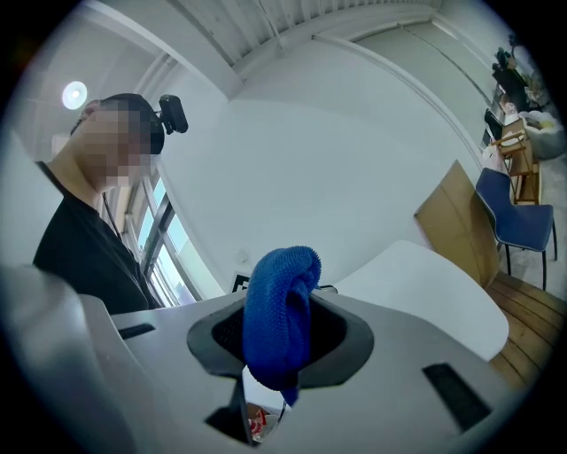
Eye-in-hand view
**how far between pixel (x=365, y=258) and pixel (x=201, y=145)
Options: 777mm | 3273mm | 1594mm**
1594mm

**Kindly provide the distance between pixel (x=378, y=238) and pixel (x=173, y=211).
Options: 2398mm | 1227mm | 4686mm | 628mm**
2398mm

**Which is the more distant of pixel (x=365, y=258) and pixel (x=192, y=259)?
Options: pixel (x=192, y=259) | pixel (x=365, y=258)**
pixel (x=192, y=259)

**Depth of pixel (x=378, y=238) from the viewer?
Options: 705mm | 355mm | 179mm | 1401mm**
705mm

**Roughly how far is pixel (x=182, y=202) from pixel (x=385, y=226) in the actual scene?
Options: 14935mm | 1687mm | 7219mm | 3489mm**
1687mm

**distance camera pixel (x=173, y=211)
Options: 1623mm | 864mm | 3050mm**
1623mm

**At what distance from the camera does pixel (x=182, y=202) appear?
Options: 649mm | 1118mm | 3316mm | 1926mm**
1118mm

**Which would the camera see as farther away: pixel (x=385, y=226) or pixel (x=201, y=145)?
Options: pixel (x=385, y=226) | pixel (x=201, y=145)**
pixel (x=201, y=145)

